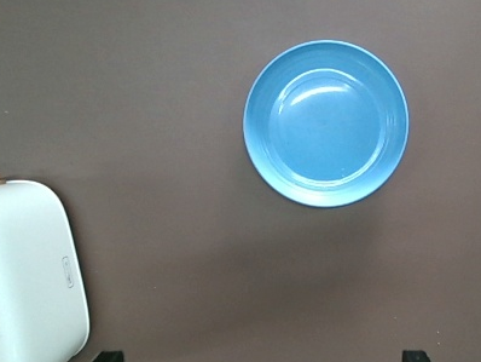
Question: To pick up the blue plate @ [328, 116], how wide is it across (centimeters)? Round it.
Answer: Roughly 20 cm.

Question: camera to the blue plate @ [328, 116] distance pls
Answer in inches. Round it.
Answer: Roughly 23 in.

